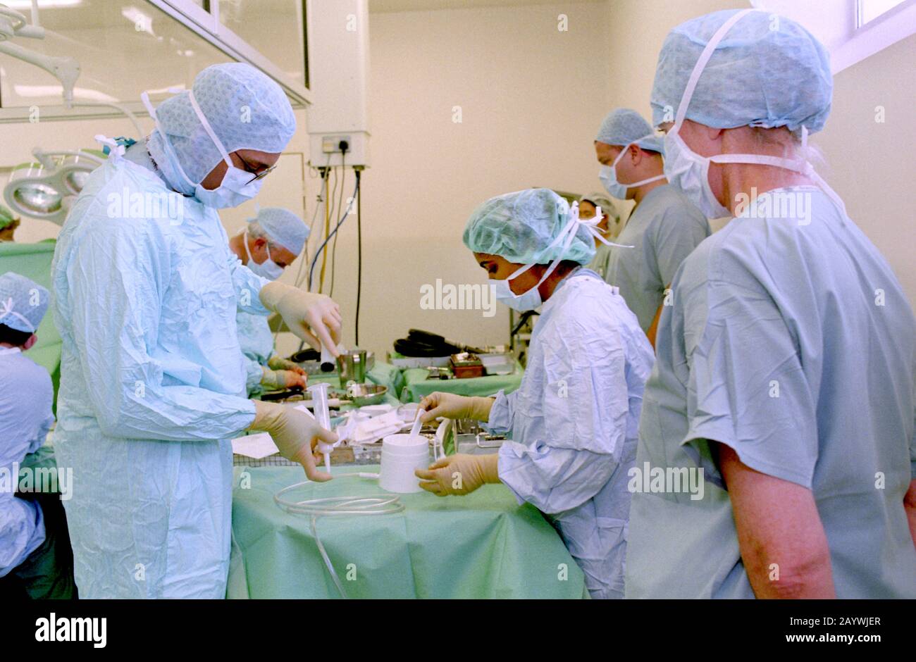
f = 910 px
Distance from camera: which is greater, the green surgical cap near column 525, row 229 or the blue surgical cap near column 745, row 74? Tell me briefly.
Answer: The green surgical cap is more distant.
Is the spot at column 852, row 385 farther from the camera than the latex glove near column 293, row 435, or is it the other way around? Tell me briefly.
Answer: The farther one is the latex glove near column 293, row 435.
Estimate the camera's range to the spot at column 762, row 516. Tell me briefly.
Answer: About 1.11 metres from the camera.
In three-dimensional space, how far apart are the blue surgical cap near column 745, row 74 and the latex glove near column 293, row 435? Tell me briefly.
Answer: The distance is about 1.02 metres.
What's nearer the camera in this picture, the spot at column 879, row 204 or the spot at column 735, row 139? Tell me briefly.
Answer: The spot at column 735, row 139 is nearer the lens.
